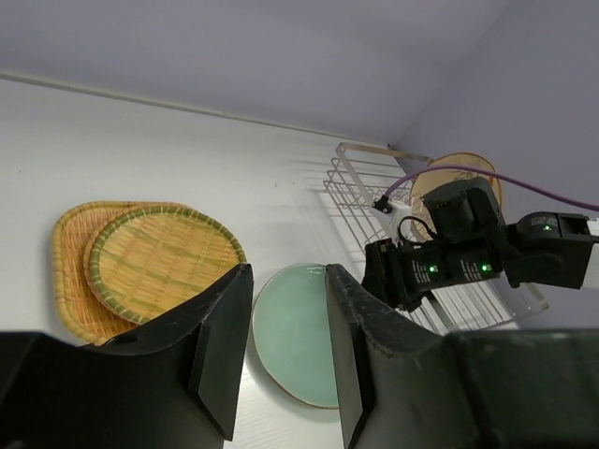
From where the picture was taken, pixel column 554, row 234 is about 36 centimetres away.
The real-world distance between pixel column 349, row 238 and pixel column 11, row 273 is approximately 51 centimetres.
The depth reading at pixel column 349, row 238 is 70 centimetres.
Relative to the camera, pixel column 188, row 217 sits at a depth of 49 centimetres.
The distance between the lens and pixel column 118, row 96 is 66 centimetres.
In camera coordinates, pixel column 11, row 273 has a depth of 38 centimetres.
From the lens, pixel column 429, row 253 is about 43 centimetres away.
